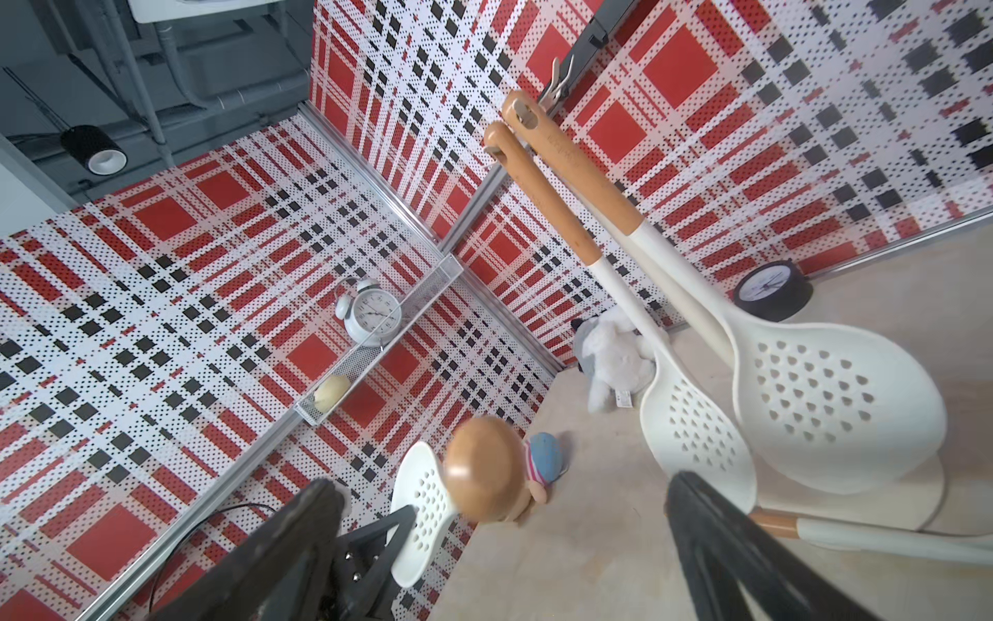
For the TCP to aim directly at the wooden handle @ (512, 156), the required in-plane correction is 1 cm to the right and 7 cm up.
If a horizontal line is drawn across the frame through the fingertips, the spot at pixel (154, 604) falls below it.
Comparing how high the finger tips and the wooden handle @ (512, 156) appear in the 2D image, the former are lower.
